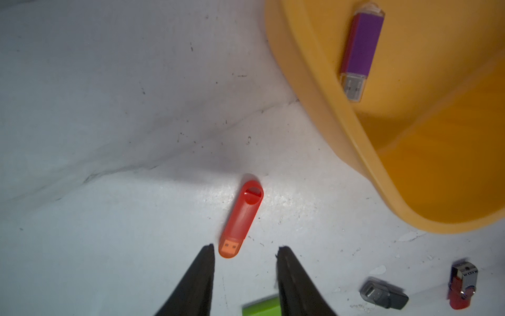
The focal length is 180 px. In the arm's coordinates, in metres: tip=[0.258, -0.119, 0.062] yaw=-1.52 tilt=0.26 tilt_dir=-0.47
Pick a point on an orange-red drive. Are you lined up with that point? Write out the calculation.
Orange-red drive: at (241, 216)
Spot straight below the gripper: (242, 214)
Gap right in the picture ≈ -0.001 m
Gap up in the picture ≈ -0.002 m
Picture right, in the arm's axes = (cos(yaw), sin(yaw)) = (cos(-1.52), sin(-1.52)) = (0.051, -0.999)
Picture up, in the arm's axes = (-sin(yaw), cos(yaw)) = (0.999, 0.051)
Move = gap right × picture right + gap up × picture up = -0.001 × (0.051, -0.999) + (-0.002) × (0.999, 0.051) = (-0.002, 0.001) m
Goal = tip + move = (0.258, -0.119) + (-0.002, 0.001) = (0.256, -0.118) m
Length of the move = √((-0.002)² + 0.001²) = 0.002 m
Lined up (within 0.02 m)? 0.002 < 0.02, so yes
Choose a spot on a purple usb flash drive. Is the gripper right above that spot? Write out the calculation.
Purple usb flash drive: at (361, 46)
Spot straight below the gripper: (242, 214)
Gap right in the picture ≈ 0.072 m
Gap up in the picture ≈ 0.104 m
Picture right, in the arm's axes = (cos(yaw), sin(yaw)) = (cos(-1.52), sin(-1.52)) = (0.051, -0.999)
Picture up, in the arm's axes = (-sin(yaw), cos(yaw)) = (0.999, 0.051)
Move = gap right × picture right + gap up × picture up = 0.072 × (0.051, -0.999) + 0.104 × (0.999, 0.051) = (0.108, -0.067) m
Goal = tip + move = (0.258, -0.119) + (0.108, -0.067) = (0.366, -0.186) m
Length of the move = √(0.108² + (-0.067)²) = 0.127 m
Lined up (within 0.02 m)? 0.127 ≥ 0.02, so no
